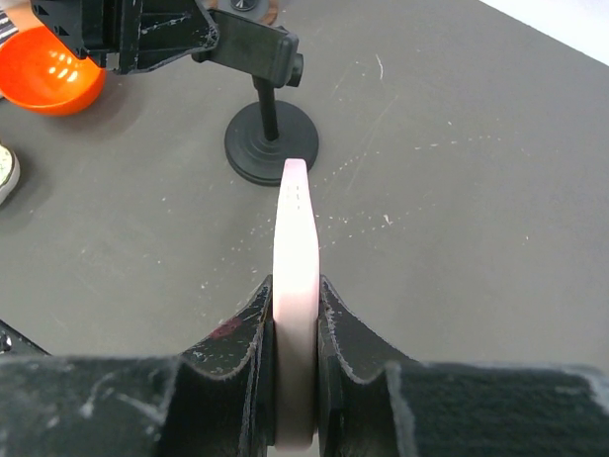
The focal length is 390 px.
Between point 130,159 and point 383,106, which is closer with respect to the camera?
point 130,159

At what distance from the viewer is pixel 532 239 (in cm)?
45.8

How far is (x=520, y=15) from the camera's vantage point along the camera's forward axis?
1.897 ft

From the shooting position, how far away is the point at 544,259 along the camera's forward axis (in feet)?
1.479

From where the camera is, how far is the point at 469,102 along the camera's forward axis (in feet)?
1.692

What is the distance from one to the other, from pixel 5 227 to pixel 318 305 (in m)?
0.450

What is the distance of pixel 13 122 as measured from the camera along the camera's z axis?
45.6 centimetres

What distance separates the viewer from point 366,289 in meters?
0.424

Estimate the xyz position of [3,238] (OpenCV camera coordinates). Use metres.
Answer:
(-0.322, 0.011, 0.413)

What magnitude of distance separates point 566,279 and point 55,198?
59.2 cm

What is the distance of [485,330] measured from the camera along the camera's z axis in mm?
419

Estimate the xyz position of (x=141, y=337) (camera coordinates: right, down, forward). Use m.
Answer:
(-0.165, 0.110, 0.391)

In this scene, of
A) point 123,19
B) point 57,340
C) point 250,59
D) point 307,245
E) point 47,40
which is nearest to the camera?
point 307,245

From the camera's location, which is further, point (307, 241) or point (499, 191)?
point (499, 191)

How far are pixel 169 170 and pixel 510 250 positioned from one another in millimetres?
411

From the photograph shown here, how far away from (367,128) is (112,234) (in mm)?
326

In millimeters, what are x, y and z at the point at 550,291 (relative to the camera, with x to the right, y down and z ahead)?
(283, 72, 439)

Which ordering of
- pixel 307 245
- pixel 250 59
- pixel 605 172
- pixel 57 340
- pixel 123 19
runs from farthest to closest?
pixel 605 172 → pixel 57 340 → pixel 250 59 → pixel 123 19 → pixel 307 245

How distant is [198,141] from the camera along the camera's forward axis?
1.530ft

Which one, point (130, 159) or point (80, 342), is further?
point (130, 159)

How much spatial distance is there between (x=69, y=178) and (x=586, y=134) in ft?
2.155

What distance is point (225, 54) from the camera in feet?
0.939

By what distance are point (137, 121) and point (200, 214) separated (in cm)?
14.6
